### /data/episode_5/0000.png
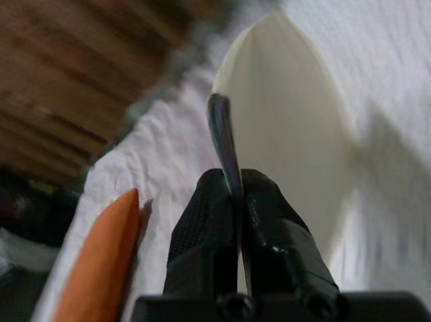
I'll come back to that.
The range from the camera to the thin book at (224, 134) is 74 mm.
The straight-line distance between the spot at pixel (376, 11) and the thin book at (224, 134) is 476 mm.
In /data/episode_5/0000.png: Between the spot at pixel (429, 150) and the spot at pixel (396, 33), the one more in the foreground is the spot at pixel (429, 150).
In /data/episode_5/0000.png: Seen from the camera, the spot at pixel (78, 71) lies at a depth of 957 mm.
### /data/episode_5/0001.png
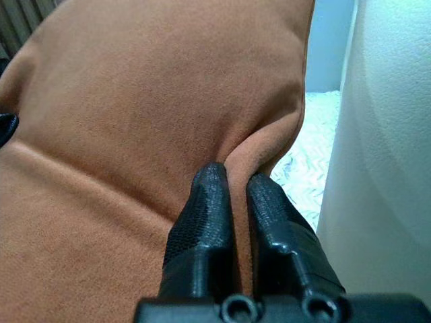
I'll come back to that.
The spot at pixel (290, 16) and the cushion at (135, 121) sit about 93 mm from each other.
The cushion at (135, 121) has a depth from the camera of 110 mm.
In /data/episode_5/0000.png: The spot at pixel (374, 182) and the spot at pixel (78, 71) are 989 mm apart.
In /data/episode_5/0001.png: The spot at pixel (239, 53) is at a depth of 115 mm.
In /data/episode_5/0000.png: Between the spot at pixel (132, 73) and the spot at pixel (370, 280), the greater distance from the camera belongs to the spot at pixel (132, 73).
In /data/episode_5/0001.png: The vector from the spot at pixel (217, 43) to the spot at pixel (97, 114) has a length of 59 mm.
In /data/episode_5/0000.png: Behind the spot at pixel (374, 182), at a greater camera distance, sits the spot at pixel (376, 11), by 121 mm.
